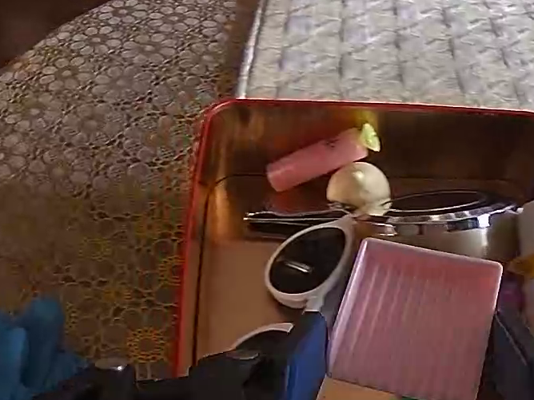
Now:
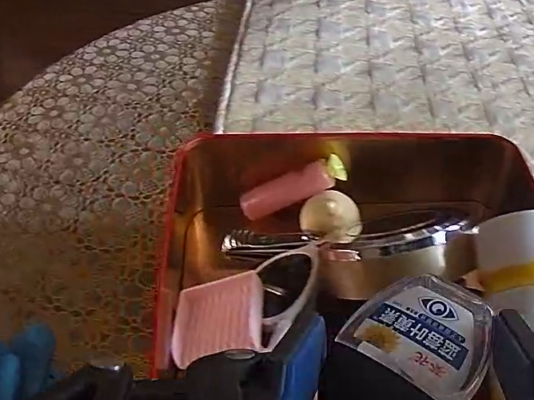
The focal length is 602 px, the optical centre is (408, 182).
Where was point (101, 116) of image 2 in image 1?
[116, 78]
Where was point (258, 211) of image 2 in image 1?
[285, 181]
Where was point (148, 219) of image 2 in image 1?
[165, 187]
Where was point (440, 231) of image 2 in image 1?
[483, 213]
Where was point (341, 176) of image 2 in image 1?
[374, 146]
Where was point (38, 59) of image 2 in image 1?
[50, 20]
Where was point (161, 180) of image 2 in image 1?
[179, 146]
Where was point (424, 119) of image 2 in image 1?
[453, 93]
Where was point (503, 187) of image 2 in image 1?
out of view
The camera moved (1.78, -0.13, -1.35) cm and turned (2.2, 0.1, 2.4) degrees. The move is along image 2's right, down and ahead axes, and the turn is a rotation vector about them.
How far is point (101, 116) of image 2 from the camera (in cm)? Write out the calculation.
Match in image 1: (116, 78)
Lens distortion: too large to triangulate
Depth ≈ 40.2 cm
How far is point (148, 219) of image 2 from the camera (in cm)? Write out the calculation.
Match in image 1: (165, 187)
Lens distortion: too large to triangulate
Depth ≈ 33.7 cm
